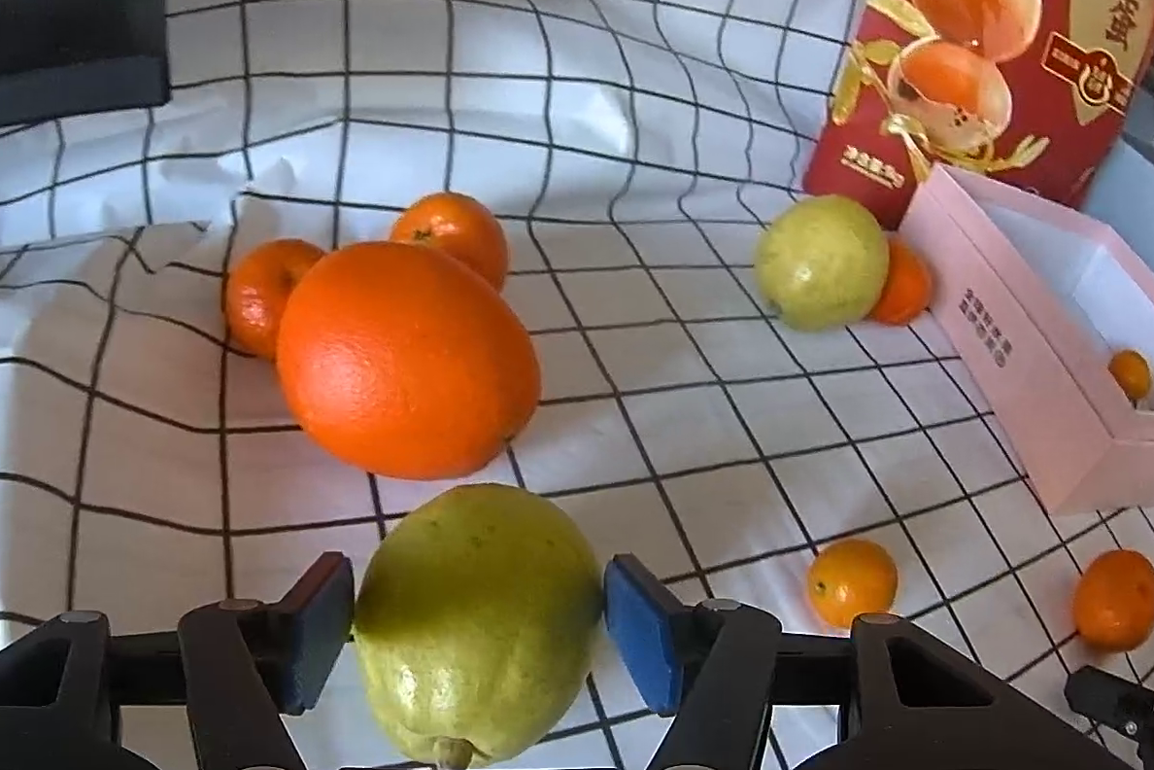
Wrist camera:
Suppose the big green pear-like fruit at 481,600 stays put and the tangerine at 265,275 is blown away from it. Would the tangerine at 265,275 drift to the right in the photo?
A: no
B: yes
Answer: A
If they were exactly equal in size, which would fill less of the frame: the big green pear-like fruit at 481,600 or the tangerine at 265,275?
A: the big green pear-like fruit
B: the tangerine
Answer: B
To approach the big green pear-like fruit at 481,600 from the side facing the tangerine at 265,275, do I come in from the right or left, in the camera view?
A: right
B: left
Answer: B
